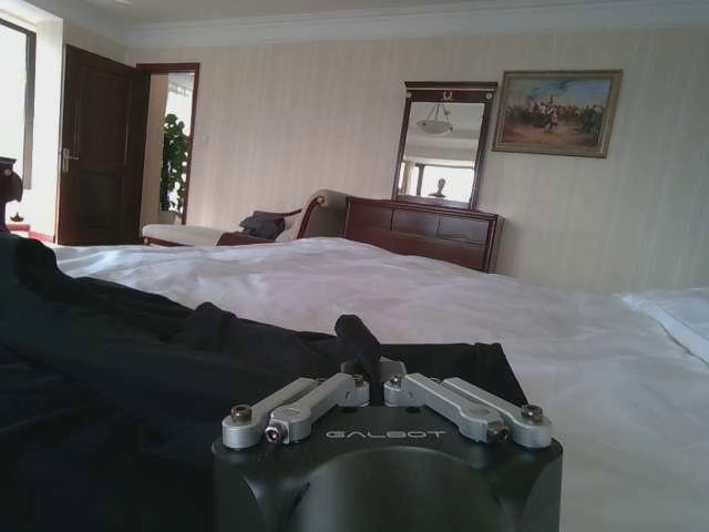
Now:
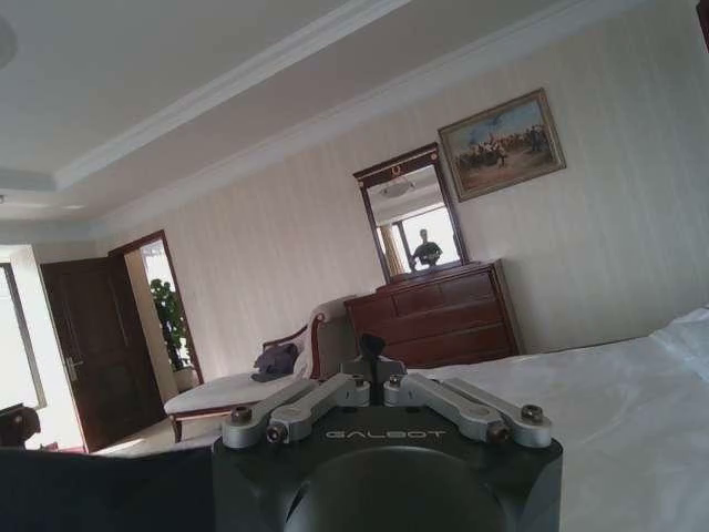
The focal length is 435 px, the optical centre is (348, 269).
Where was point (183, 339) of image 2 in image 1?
[178, 184]
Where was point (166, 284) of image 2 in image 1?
[181, 124]
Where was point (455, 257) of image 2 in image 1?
[465, 200]
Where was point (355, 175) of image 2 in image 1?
[406, 84]
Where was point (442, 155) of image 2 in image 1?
[497, 99]
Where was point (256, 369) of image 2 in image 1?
[240, 228]
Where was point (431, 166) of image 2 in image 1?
[482, 105]
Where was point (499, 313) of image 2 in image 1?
[482, 261]
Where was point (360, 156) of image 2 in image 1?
[419, 68]
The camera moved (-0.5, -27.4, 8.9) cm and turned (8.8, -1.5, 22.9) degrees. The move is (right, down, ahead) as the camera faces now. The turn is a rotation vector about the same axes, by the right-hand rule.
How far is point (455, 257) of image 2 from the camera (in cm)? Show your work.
Match in image 1: (465, 200)
Lens distortion: small
Corrected for the turn = (465, 200) rotated by (-8.8, 1.5, -22.9) degrees = (452, 224)
Shift in y = 224 − 257 = -33 px
Pixels from centre = 224 − 269 = -45 px
Depth = (focal length × move down − pixels from centre × move ahead) ÷ shift = (435 × (-27.4) − (-45) × 8.9) ÷ (-33) = (-11919 − (-400.5)) ÷ (-33) = -11518.5 ÷ (-33) = 349.0 cm
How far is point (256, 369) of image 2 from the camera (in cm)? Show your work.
Match in image 1: (240, 228)
Lens distortion: small
Corrected for the turn = (240, 228) rotated by (-8.8, 1.5, -22.9) degrees = (257, 336)
Shift in y = 336 − 369 = -33 px
Pixels from centre = 336 − 269 = 67 px
Depth = (focal length × move down − pixels from centre × move ahead) ÷ shift = (435 × (-27.4) − 67 × 8.9) ÷ (-33) = (-11919 − 596.3) ÷ (-33) = -12515.3 ÷ (-33) = 379.3 cm
